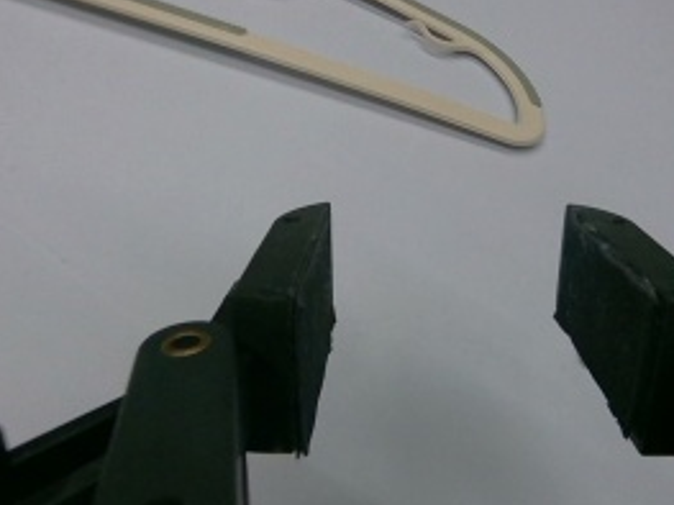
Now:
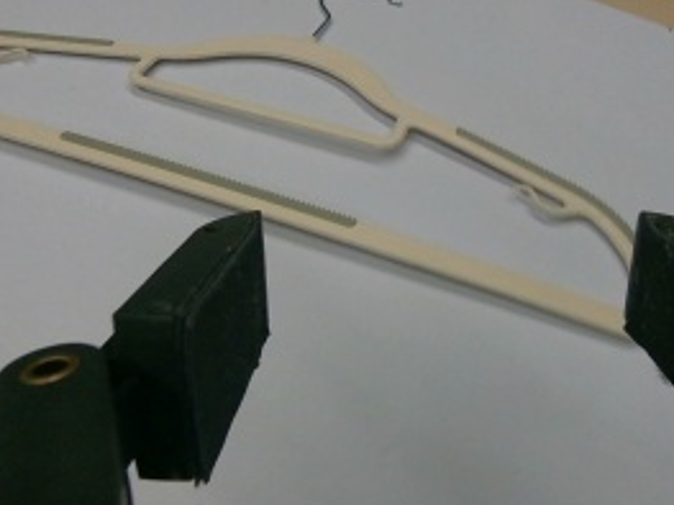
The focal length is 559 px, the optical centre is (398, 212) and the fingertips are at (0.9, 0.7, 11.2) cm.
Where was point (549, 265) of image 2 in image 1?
[437, 85]
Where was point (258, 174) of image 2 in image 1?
out of view
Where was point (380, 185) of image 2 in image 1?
[271, 10]
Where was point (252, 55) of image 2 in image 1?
out of view
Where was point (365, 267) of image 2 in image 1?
[254, 73]
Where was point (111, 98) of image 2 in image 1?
out of view
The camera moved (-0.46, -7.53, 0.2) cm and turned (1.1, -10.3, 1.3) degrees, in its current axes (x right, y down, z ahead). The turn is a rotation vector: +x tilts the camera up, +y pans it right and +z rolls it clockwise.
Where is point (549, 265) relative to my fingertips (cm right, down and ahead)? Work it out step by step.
Match in image 1: (437, 85)
Lens distortion: small
Corrected for the turn = (437, 85) rotated by (-1.1, 10.3, -1.3) degrees = (537, 91)
Disparity in y = 91 − 265 = -174 px
Pixels from centre = 91 − 212 = -121 px
Depth = (focal length × move down − pixels from centre × move ahead) ÷ disparity = (559 × (-7.53) − (-121) × 0.2) ÷ (-174) = (-4209.27 − (-24.2)) ÷ (-174) = -4185.07 ÷ (-174) = 24.1 cm
Right of the camera = (x − centre x) × depth ÷ focal length = (549 − 398) × 24.1 ÷ 559 = 6.5 cm
Down from the camera = (y − centre y) × depth ÷ focal length = (265 − 212) × 24.1 ÷ 559 = 2.3 cm
From the fingertips = (right, down, depth) − fingertips = (6.5, 2.3, 24.1) − (0.9, 0.7, 11.2) = (5.6, 1.6, 12.9) cm
Would closing now pinch that exact spot? no
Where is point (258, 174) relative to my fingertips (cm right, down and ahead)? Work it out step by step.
Match in image 1: out of view, so can't triangulate
Depth ≈ 26.7 cm
Right of the camera = (x − centre x) × depth ÷ focal length = (258 − 398) × 26.7 ÷ 559 = -6.7 cm
Down from the camera = (y − centre y) × depth ÷ focal length = (174 − 212) × 26.7 ÷ 559 = -1.8 cm
From the fingertips = (right, down, depth) − fingertips = (-6.7, -1.8, 26.7) − (0.9, 0.7, 11.2) = (-7.6, -2.5, 15.5) cm
Would closing now pinch that exact spot? no
